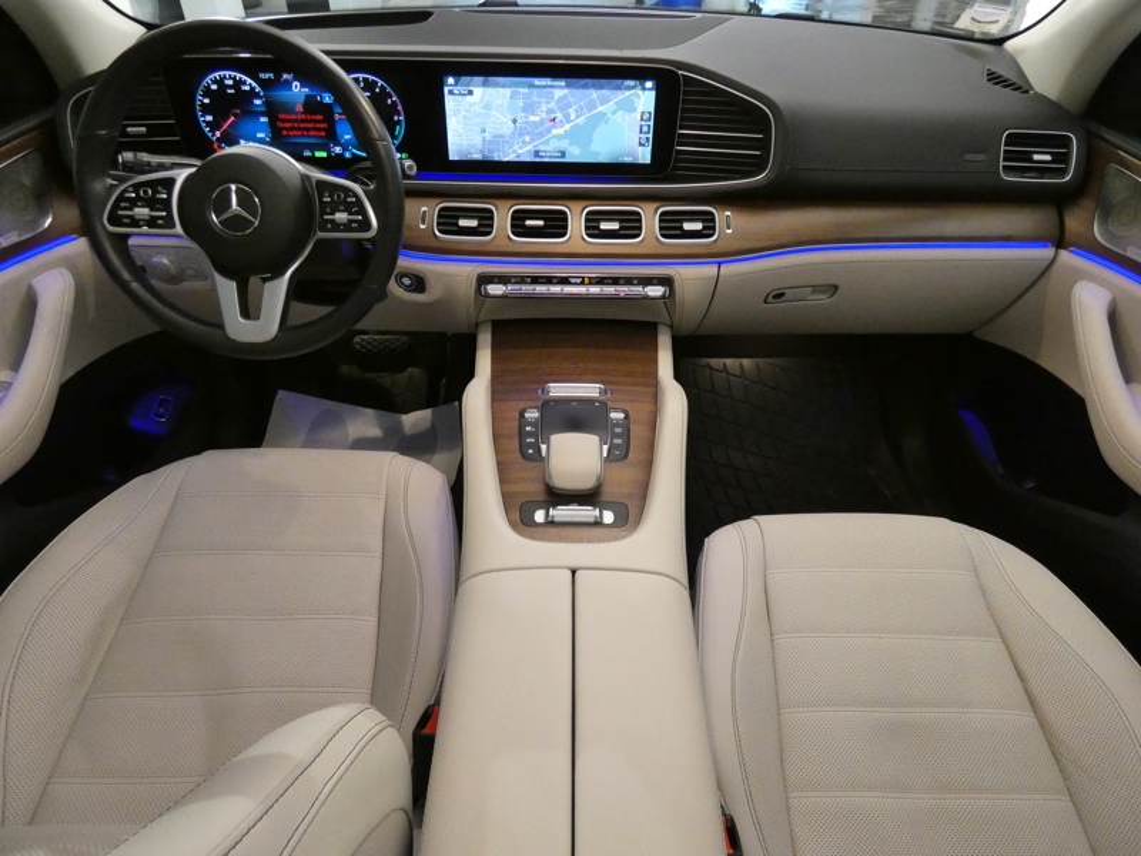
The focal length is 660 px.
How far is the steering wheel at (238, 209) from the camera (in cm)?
79.6
